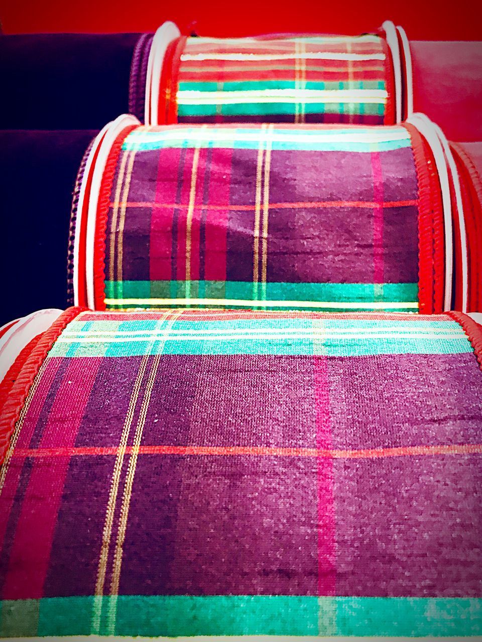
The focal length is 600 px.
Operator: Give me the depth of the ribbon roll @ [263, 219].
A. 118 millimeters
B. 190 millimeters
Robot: A
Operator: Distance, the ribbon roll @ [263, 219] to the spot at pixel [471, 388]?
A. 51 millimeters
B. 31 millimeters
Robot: A
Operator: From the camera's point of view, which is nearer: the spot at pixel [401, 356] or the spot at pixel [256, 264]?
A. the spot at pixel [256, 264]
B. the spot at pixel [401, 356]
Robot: B
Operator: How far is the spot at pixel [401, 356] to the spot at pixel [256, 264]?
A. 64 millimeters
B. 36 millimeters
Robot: B
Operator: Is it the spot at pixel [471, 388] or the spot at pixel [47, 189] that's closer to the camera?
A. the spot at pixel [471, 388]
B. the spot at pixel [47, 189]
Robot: A
